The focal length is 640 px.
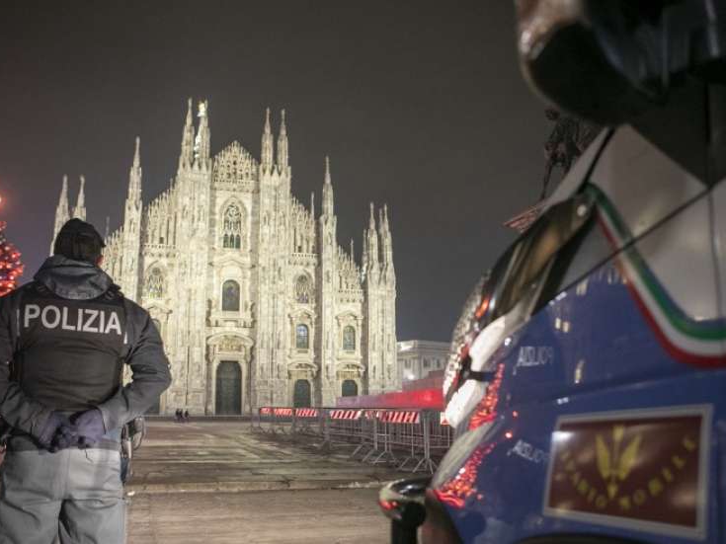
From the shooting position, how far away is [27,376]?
259 centimetres

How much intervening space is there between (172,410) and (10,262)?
11552 mm

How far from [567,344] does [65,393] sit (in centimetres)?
208

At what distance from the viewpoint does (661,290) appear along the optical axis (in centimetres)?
115

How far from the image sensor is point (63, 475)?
245 cm

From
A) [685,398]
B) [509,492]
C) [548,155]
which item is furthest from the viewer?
[548,155]

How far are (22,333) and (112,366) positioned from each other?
377mm

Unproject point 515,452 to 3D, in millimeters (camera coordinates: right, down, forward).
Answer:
(338, 402, 1428)

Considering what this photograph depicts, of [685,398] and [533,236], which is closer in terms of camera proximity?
[685,398]

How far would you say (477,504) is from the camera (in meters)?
1.53

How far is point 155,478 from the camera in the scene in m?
8.26

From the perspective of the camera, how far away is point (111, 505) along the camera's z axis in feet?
8.36

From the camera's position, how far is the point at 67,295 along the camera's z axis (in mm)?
2689

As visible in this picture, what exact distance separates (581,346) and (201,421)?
33649mm

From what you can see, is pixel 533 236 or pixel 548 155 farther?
pixel 548 155

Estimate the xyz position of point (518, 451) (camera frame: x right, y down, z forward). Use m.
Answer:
(0.34, 0.40, 1.42)

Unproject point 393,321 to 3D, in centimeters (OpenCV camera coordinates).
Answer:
(181, 293, 3806)

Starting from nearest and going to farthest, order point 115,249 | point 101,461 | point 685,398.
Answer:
point 685,398
point 101,461
point 115,249

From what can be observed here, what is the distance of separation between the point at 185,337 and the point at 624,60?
35149 mm

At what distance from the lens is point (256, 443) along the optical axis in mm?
16060

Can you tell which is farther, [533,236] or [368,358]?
[368,358]

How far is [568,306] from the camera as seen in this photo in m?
1.37

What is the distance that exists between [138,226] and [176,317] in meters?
5.49
